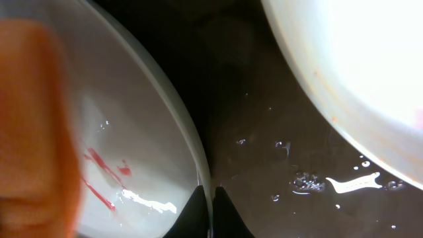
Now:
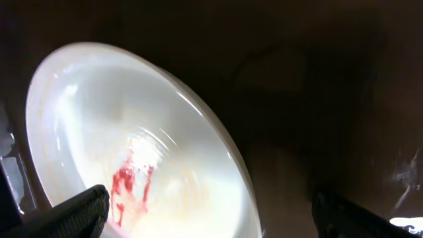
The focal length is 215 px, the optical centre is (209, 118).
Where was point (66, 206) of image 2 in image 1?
on the gripper
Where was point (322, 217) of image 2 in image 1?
on the gripper
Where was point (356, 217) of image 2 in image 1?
on the gripper
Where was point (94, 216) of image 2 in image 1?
on the gripper
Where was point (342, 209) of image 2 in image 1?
on the gripper
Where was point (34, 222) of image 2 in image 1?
on the gripper
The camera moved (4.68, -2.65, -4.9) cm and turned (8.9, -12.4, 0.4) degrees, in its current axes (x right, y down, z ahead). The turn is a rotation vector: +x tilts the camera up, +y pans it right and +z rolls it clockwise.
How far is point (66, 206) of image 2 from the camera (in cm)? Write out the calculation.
Same point in image 1: it moves with the camera, so can't triangulate
Estimated depth ≈ 7.1 cm
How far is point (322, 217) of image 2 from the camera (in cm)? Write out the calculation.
Same point in image 1: it moves with the camera, so can't triangulate
Estimated depth ≈ 8.7 cm
